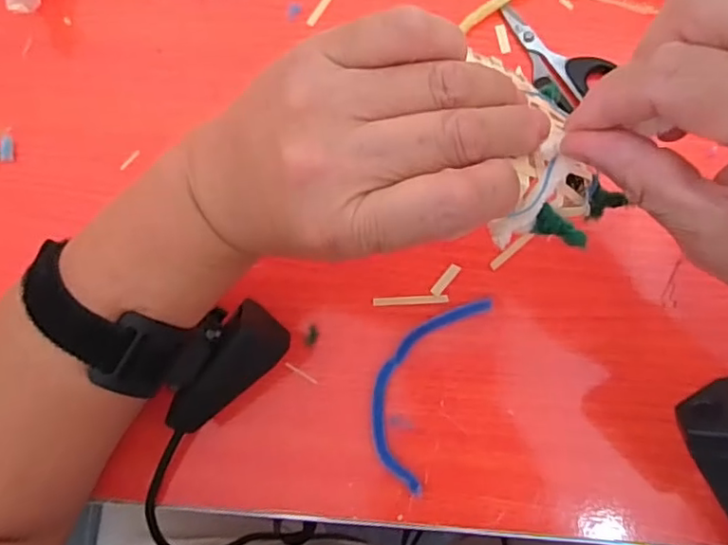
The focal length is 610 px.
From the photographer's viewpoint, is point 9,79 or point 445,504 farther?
point 9,79

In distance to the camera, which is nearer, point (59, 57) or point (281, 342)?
point (281, 342)

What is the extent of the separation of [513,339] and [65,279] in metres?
0.219

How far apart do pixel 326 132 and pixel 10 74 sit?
11.55 inches

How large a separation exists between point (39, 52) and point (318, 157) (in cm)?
29.0

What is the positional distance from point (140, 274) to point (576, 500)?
0.243m

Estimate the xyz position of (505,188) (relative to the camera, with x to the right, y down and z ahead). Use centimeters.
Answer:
(4.3, -2.6, 18.6)

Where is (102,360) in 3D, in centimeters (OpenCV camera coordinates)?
(-10.7, 3.6, 25.2)

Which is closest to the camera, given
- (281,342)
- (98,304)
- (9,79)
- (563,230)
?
(563,230)

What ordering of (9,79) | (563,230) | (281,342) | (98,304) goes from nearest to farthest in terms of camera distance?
(563,230) < (98,304) < (281,342) < (9,79)

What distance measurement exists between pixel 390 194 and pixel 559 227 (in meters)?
0.074

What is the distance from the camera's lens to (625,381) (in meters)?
0.318

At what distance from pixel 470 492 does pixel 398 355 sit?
0.081 metres

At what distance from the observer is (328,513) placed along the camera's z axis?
322 mm

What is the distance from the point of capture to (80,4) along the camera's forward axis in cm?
38.6

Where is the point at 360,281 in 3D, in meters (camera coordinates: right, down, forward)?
(-0.002, 0.005, 0.339)

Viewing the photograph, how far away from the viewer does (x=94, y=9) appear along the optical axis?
1.264 ft

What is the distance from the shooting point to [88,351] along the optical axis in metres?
0.251

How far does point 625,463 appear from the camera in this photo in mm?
313

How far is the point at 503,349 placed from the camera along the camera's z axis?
0.328 meters

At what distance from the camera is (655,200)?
0.636 ft

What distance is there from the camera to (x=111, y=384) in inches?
10.04

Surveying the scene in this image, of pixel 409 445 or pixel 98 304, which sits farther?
pixel 409 445
